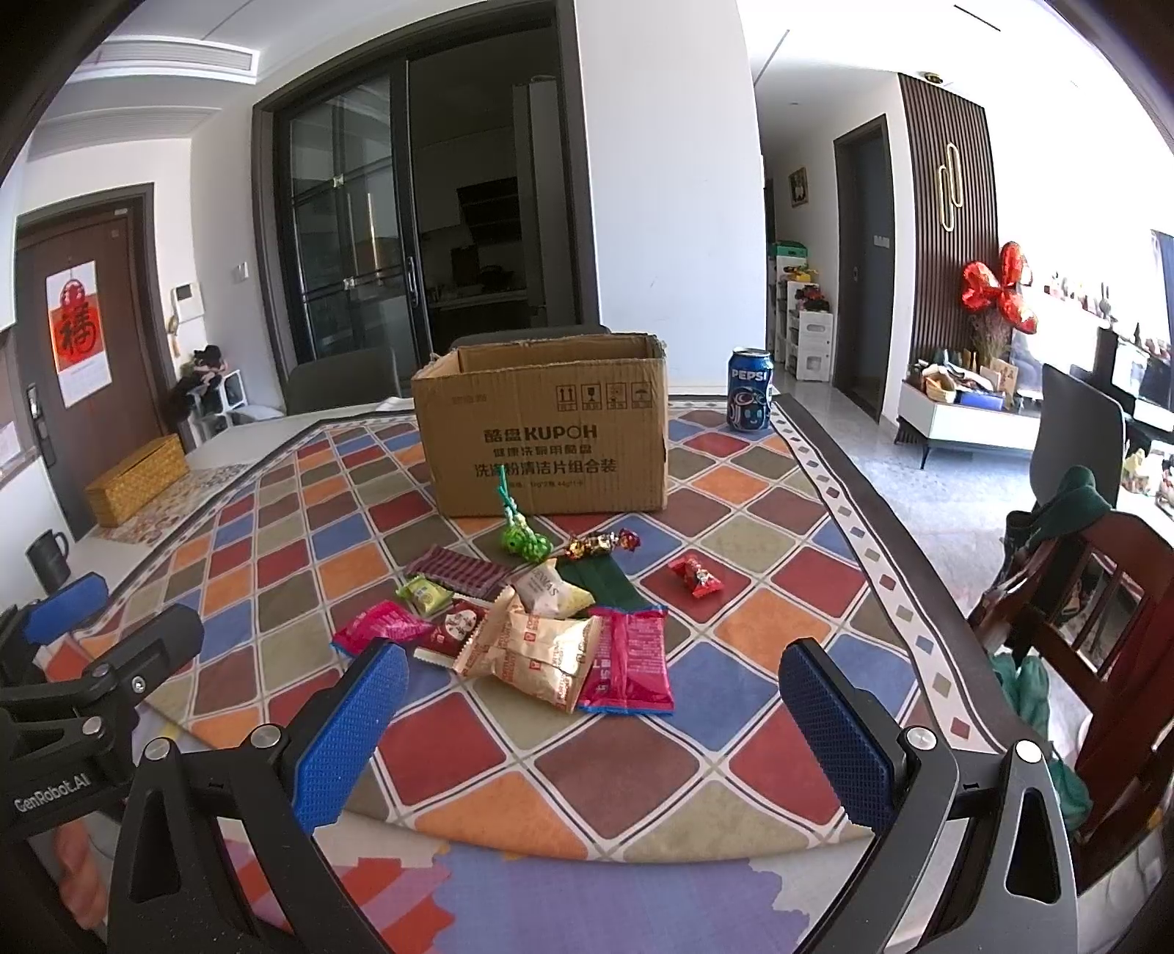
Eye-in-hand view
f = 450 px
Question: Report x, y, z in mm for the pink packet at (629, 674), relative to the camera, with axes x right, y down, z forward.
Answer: (22, 100, 255)

